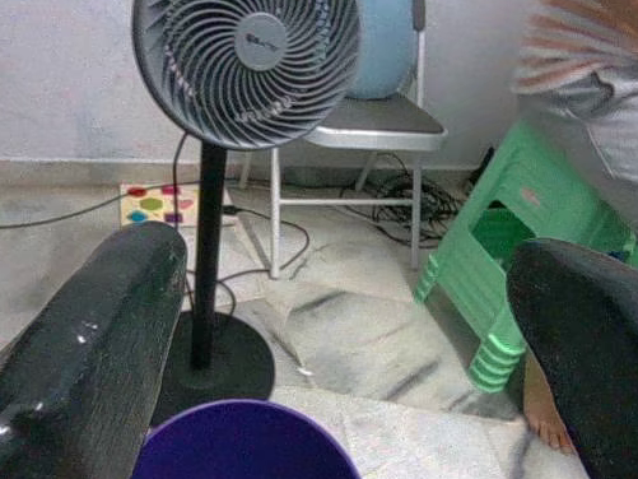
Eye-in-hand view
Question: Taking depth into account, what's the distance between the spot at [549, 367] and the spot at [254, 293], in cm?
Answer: 112.0

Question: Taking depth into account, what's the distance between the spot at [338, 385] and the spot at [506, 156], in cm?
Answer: 57.8

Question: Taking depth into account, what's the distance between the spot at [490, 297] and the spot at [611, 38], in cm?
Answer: 53.0

